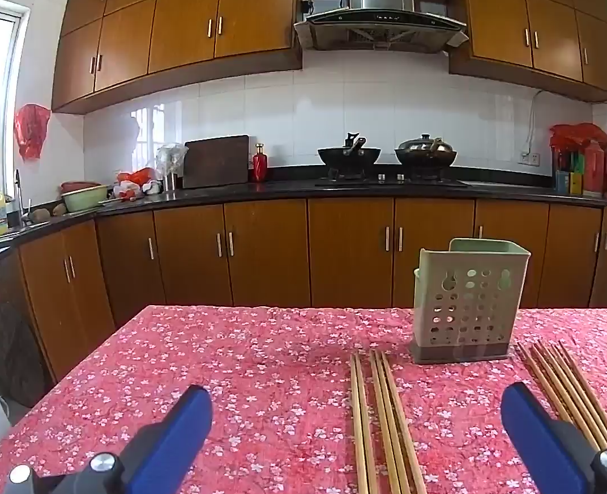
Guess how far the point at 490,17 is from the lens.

roughly 137 cm

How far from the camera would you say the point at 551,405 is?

roughly 27 cm

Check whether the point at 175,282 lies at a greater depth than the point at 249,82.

no

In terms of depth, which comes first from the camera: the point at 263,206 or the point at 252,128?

the point at 263,206

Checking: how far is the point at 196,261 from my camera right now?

roughly 161 cm

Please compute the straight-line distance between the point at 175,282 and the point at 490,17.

roughly 214 cm

